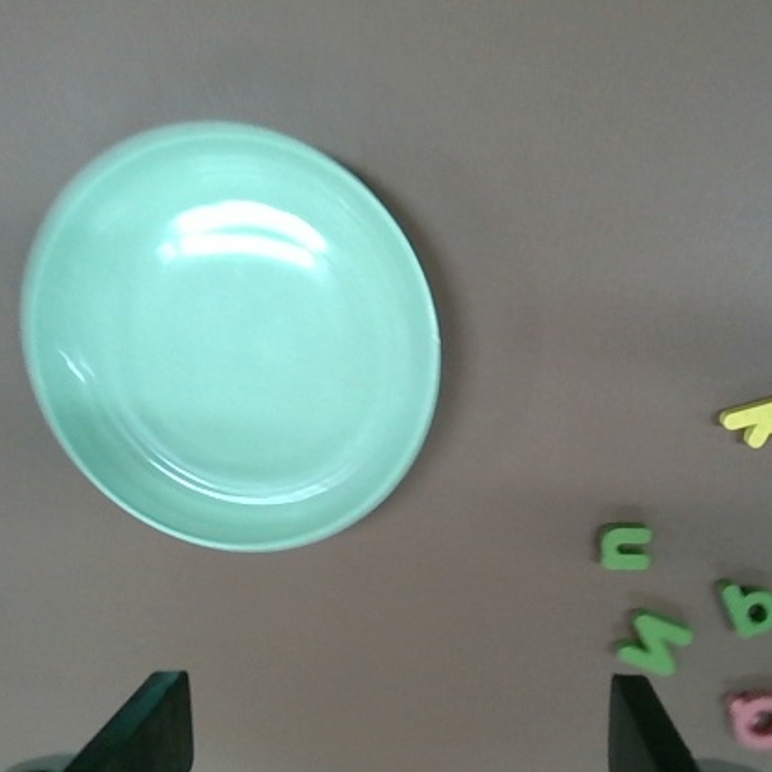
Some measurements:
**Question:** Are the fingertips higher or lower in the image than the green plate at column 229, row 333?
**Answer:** Lower.

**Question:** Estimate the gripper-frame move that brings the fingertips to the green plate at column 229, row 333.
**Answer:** Left by 0.097 m, up by 0.099 m, forward by 0.204 m.

